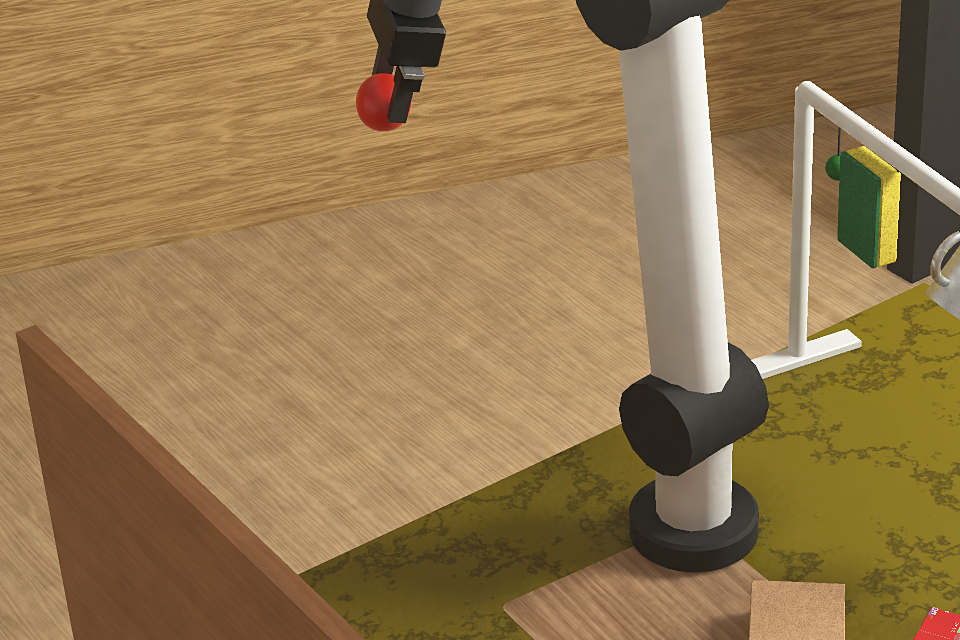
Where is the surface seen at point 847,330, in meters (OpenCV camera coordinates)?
(0.437, 0.013, 2.723)

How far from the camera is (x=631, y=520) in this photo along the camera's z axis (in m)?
2.403

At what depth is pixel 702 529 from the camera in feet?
7.797

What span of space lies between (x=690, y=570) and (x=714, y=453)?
0.132 meters

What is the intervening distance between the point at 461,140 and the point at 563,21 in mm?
312

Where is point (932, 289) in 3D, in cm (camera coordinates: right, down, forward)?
(46.2, -3.1, 233.4)

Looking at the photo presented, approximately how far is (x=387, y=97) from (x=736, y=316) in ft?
5.781

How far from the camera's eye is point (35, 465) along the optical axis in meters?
3.884

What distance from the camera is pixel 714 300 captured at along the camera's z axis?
2251 mm

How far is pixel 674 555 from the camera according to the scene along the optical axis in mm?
2364

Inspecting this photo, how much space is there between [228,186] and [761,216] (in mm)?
1042

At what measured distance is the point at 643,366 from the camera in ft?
13.269

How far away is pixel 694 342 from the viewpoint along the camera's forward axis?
7.417 feet

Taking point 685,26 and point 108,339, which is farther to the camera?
point 108,339

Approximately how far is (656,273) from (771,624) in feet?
1.185

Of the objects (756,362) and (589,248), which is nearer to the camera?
(756,362)

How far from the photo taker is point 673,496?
236.2 cm

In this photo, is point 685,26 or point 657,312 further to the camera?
point 657,312

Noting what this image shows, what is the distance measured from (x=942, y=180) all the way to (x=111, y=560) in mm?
904

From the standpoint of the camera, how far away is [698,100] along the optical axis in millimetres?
2154

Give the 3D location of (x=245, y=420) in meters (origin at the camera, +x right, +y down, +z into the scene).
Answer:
(-0.407, 0.174, 3.965)

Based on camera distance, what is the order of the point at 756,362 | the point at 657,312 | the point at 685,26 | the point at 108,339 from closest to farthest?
the point at 685,26 < the point at 657,312 < the point at 756,362 < the point at 108,339

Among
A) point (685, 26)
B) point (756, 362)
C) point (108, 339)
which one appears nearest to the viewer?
point (685, 26)
